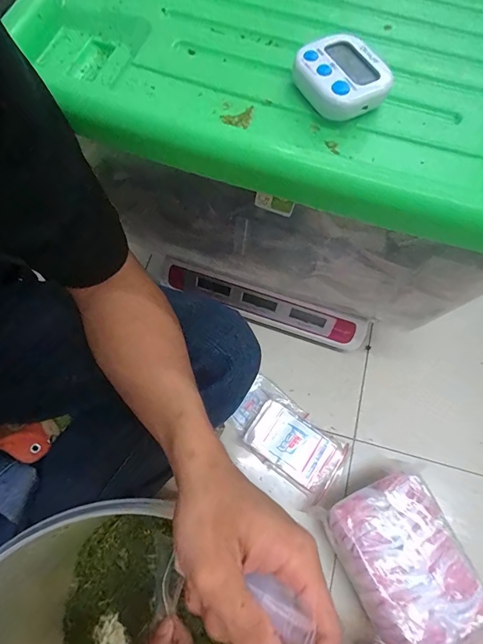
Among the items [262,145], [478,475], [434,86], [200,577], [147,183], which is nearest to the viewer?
[200,577]

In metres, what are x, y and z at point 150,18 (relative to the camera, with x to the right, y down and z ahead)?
(-0.078, -0.258, 0.309)

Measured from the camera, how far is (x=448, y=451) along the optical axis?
54.6 cm

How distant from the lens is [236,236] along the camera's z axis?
39.7 cm

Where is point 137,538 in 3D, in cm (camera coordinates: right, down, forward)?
(-13.3, 27.5, 46.2)

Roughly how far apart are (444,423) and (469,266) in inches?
13.11

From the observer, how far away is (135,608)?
462 mm

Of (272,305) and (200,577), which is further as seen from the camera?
(272,305)

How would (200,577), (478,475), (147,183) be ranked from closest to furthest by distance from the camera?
(200,577), (147,183), (478,475)

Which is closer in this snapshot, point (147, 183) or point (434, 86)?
point (434, 86)

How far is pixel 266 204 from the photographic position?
32.7cm

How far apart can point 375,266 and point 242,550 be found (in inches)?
10.91

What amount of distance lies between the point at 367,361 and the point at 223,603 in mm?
469

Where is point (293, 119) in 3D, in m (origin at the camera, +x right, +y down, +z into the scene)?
(0.040, -0.155, 0.278)

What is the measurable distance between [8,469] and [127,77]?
414 millimetres

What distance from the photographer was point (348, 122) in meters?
0.27

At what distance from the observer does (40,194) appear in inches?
19.06

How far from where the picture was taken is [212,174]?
273 millimetres

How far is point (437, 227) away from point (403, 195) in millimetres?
33

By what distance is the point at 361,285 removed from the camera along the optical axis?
40.5cm

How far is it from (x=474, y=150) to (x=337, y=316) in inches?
10.89

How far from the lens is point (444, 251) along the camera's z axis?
0.31 metres

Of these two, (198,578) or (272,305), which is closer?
(198,578)
